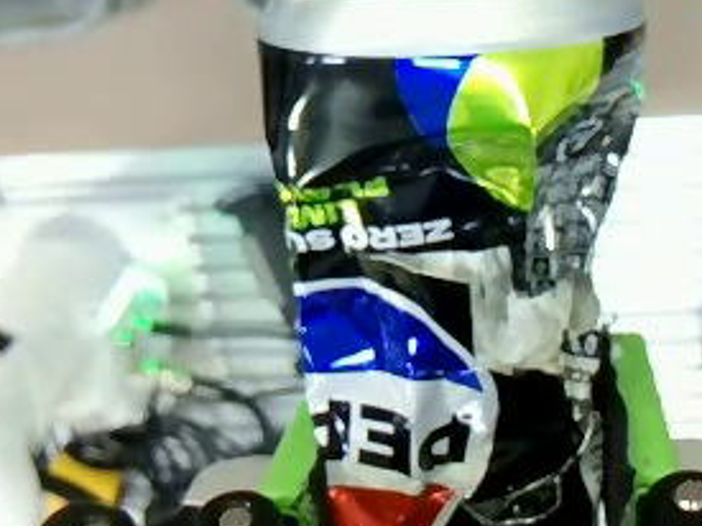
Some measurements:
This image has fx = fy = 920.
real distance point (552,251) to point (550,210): 0.5 cm.
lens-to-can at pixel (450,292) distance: 10.9 cm.
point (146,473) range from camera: 96.7 cm.
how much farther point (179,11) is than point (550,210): 48.2 cm.
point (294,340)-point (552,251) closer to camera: Point (552,251).
